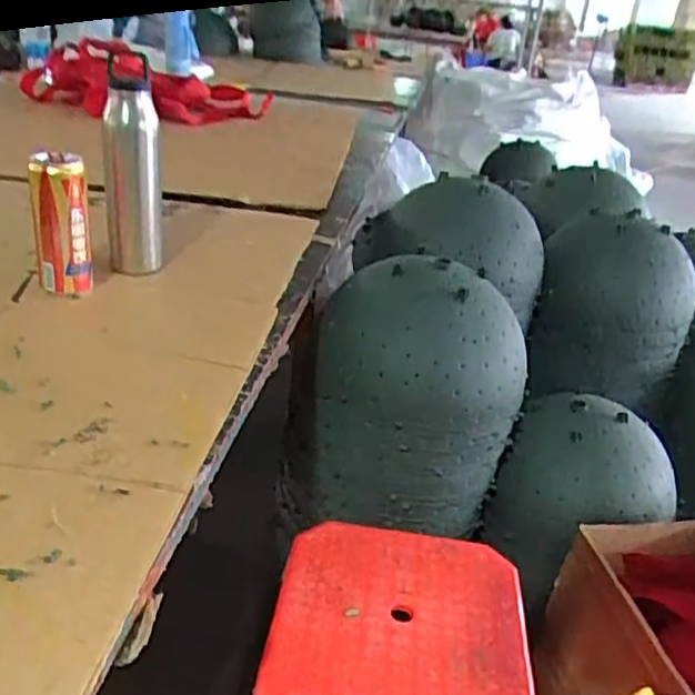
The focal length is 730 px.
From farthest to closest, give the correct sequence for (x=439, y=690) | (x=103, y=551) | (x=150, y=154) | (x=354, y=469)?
1. (x=354, y=469)
2. (x=150, y=154)
3. (x=439, y=690)
4. (x=103, y=551)

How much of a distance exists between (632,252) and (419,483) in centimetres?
57.0

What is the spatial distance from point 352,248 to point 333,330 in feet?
4.679

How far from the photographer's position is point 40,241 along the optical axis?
82.3cm

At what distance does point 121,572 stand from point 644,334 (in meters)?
1.064

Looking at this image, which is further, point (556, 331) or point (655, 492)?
point (556, 331)

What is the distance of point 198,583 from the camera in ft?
3.846

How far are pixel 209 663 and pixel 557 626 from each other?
54.7cm

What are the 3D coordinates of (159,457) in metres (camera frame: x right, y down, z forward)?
(-0.146, 0.086, 0.565)

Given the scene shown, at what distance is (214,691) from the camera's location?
1.139m

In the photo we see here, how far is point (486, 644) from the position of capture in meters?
0.757

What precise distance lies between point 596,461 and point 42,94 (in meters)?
2.060

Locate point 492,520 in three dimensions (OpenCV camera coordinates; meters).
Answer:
(0.215, 0.256, 1.076)

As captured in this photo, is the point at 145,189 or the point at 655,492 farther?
the point at 655,492

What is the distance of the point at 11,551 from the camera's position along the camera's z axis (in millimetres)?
457

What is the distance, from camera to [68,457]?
21.72 inches

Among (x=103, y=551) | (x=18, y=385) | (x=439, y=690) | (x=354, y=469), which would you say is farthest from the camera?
(x=354, y=469)

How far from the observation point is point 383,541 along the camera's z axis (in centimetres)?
88.7

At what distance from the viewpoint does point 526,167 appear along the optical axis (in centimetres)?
230.2

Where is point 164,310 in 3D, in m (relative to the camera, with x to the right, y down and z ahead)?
(-0.199, -0.041, 0.791)

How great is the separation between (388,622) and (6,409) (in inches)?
17.41

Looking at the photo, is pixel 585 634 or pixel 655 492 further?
pixel 655 492

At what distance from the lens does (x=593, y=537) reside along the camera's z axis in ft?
3.306
